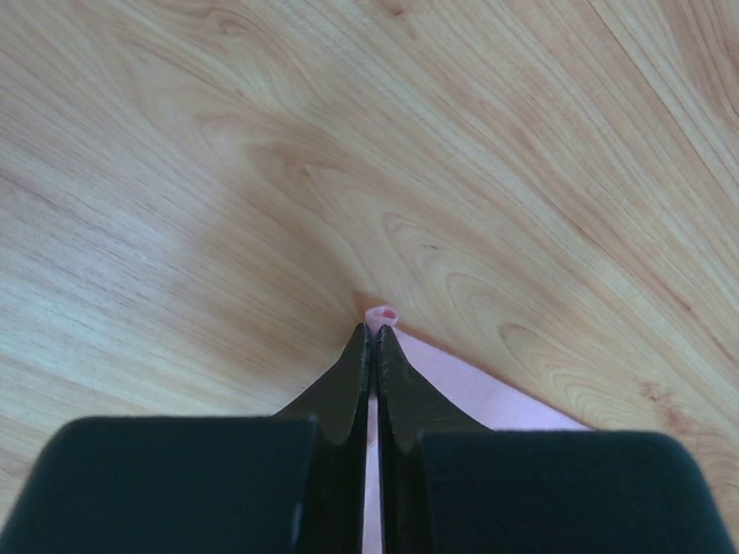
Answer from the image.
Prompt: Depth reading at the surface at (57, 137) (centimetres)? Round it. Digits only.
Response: 11

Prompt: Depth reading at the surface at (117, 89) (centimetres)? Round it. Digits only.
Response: 12

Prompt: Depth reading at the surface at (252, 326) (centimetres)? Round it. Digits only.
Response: 14

